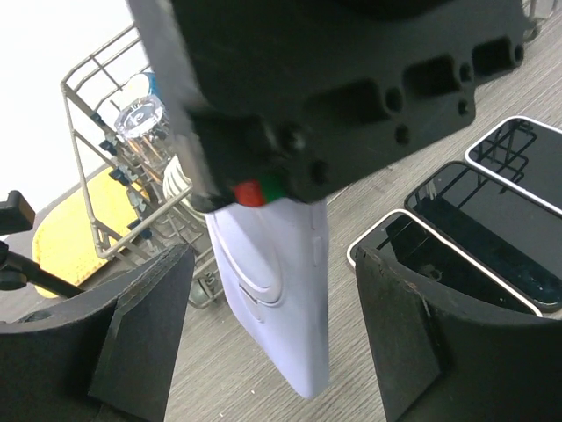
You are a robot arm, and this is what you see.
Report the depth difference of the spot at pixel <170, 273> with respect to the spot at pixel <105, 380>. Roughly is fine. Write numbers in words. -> Forty-four millimetres.
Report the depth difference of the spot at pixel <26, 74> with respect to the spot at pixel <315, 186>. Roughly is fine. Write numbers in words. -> Four hundred ninety-five millimetres.
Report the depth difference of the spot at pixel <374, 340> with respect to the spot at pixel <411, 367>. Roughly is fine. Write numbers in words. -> Thirty-three millimetres.
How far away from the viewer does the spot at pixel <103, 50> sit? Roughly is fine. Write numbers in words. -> Five hundred thirty-five millimetres.
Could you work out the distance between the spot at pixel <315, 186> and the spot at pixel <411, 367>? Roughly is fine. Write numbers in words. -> Sixty-seven millimetres.
